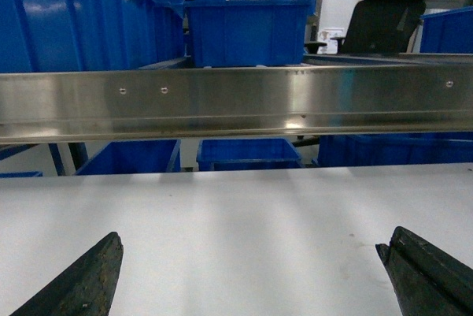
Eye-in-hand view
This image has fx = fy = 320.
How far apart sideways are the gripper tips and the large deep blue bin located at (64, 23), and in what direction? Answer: Left 21.9 centimeters
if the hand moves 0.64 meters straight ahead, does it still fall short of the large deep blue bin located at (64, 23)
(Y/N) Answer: N
